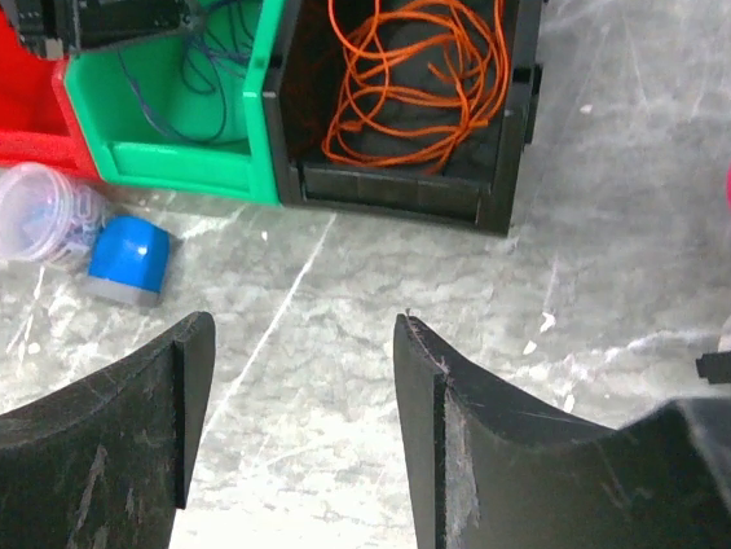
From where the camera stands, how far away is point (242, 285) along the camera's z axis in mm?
332

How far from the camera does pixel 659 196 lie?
28.8 centimetres

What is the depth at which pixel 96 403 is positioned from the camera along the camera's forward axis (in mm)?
84

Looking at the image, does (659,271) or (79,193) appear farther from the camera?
(79,193)

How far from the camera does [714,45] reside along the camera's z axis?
0.295m

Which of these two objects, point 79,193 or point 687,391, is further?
point 79,193

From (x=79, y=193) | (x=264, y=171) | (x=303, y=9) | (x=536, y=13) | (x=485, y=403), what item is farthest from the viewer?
(x=79, y=193)

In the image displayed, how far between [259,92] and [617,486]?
0.824 feet

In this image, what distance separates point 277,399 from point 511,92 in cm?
19.9

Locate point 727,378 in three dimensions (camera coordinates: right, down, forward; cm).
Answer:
(15.3, 4.4, 24.9)

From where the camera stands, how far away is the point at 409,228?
1.032 ft

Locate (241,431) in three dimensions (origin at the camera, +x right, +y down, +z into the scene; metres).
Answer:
(-0.071, 0.089, 0.316)

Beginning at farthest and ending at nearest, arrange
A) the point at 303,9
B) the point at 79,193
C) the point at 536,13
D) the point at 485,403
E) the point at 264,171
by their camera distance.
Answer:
1. the point at 79,193
2. the point at 264,171
3. the point at 303,9
4. the point at 536,13
5. the point at 485,403

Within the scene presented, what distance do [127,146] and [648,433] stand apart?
12.93 inches

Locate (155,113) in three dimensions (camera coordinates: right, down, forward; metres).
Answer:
(-0.137, -0.105, 0.352)

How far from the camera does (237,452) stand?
0.314m

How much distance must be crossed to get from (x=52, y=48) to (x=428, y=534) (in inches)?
9.45

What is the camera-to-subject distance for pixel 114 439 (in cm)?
7.9

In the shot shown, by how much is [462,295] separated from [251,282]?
123 millimetres

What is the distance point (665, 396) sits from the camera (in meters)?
0.272

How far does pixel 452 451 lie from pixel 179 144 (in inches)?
12.98

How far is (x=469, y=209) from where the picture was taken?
27.2cm
